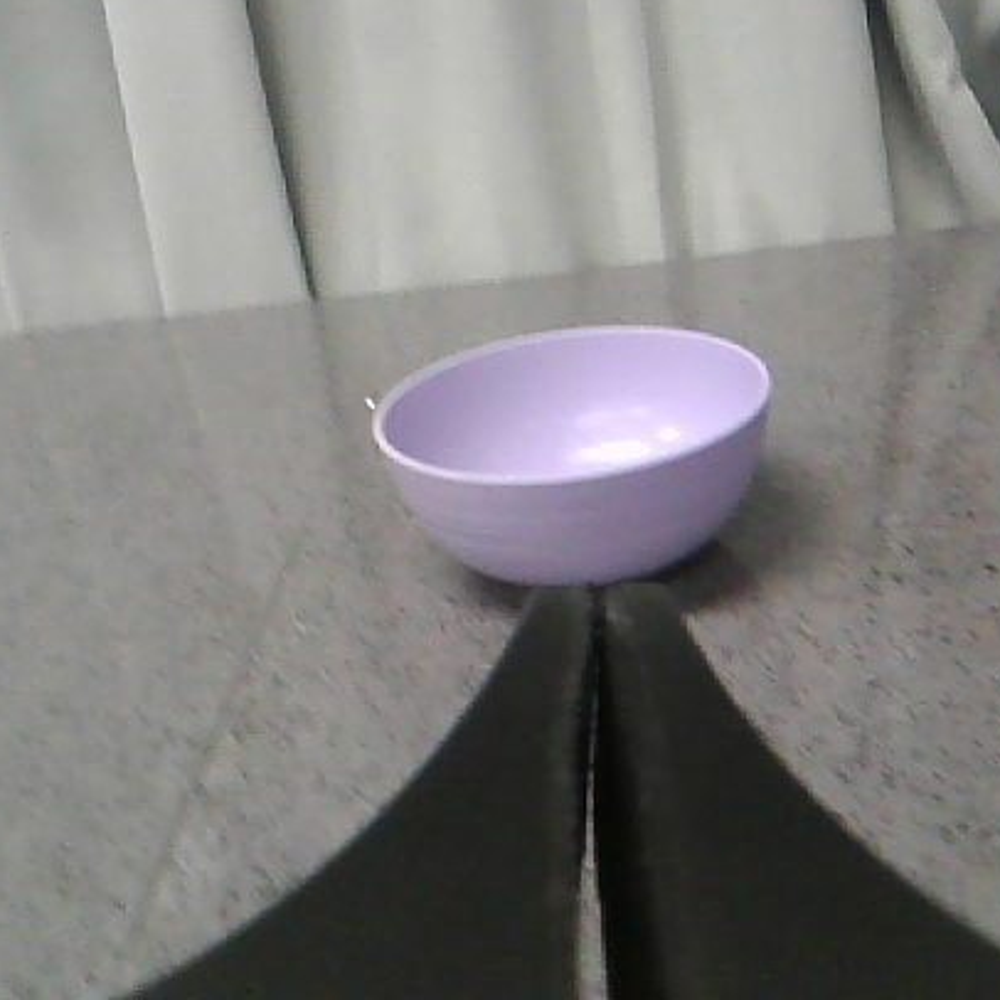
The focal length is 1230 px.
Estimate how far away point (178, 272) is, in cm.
78.7
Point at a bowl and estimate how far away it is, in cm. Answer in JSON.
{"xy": [538, 447], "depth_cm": 46.1}
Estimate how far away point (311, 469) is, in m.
0.528
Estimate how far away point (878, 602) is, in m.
0.381
